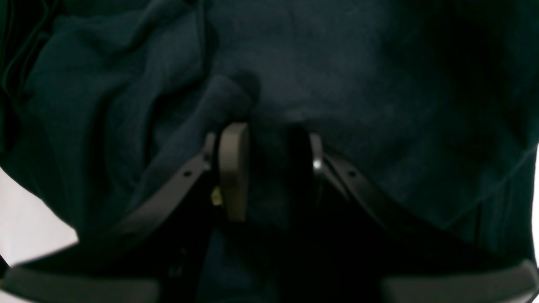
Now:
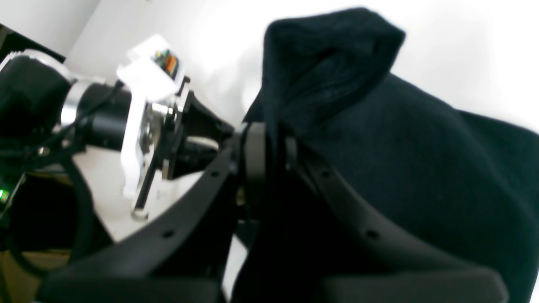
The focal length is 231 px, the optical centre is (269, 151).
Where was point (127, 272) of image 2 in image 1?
on the gripper
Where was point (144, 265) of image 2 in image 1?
on the gripper
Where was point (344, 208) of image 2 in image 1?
on the gripper
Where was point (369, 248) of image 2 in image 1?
on the gripper
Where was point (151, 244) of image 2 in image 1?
on the gripper
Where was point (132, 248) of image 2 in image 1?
on the gripper
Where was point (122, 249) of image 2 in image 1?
on the gripper
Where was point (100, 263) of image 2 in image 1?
on the gripper
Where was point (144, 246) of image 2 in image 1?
on the gripper
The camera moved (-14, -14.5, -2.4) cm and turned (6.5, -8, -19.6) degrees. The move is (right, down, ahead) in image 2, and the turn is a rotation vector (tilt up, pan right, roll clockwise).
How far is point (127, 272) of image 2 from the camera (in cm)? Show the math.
In image 1: it moves with the camera, so can't triangulate
Estimated depth ≈ 4.6 cm
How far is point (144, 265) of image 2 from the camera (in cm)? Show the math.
In image 1: it moves with the camera, so can't triangulate
Estimated depth ≈ 4.8 cm
